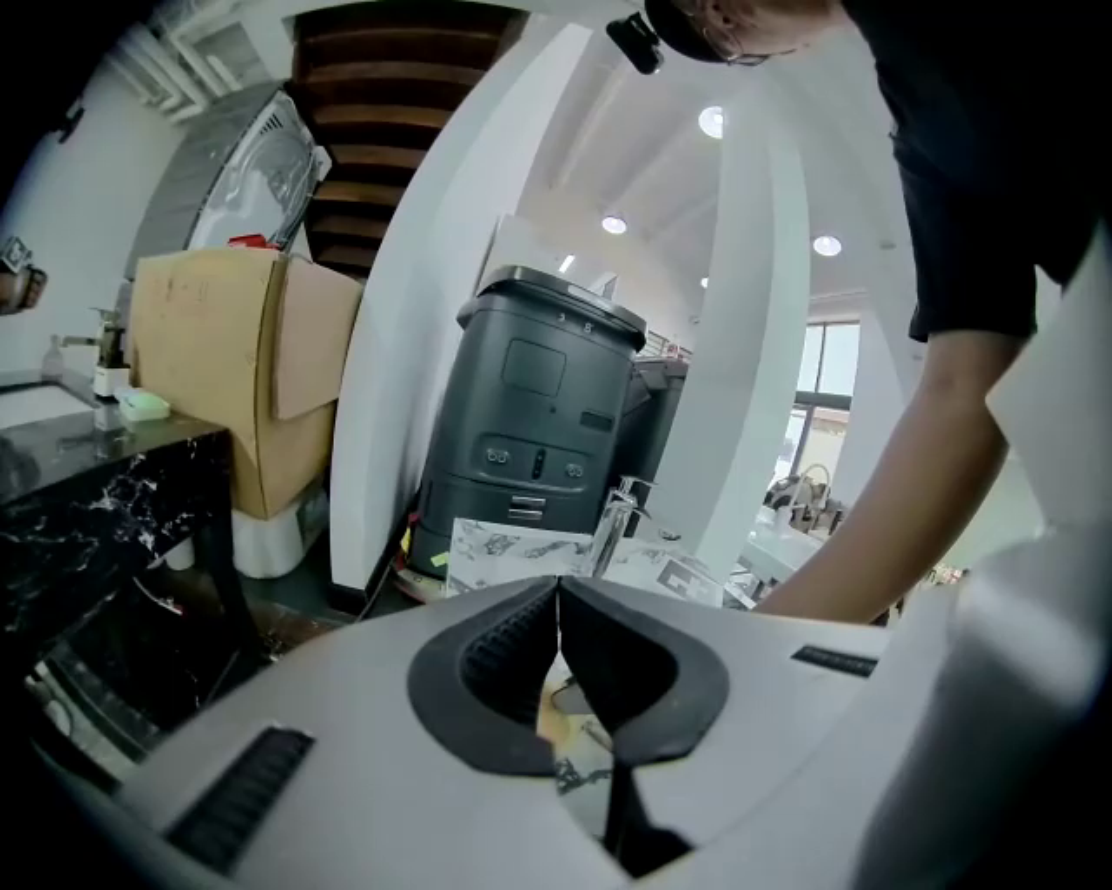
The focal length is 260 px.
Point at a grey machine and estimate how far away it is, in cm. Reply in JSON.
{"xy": [541, 418], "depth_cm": 69.8}
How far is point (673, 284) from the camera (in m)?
4.327
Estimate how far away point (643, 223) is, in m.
3.906
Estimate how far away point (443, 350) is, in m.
1.111
